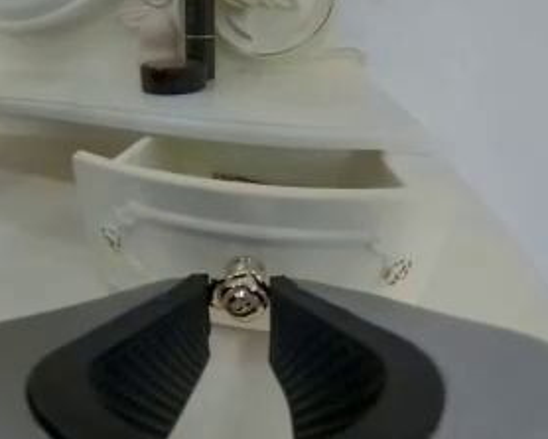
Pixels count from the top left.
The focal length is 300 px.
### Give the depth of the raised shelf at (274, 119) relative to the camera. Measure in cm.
Approx. 15.9 cm.

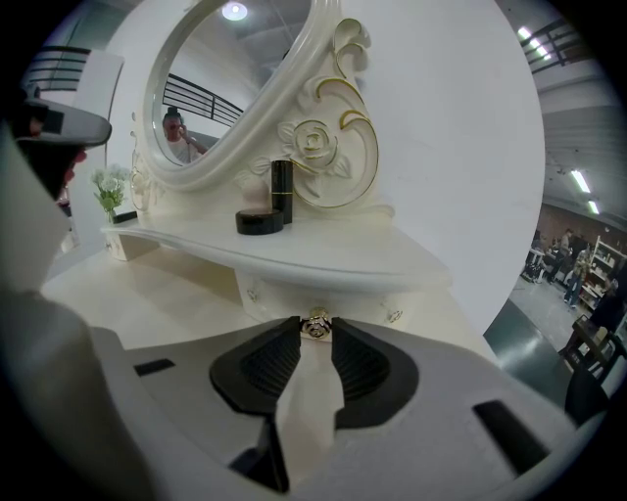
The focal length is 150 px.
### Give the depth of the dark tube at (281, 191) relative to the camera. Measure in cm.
Approx. 16.5 cm.

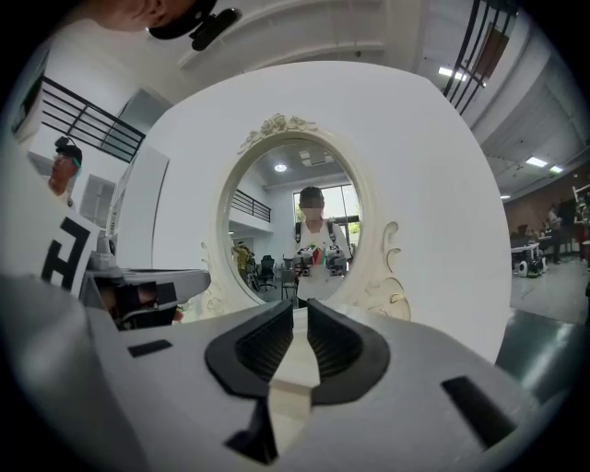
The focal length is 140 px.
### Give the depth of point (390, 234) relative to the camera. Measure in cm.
Approx. 29.3 cm.

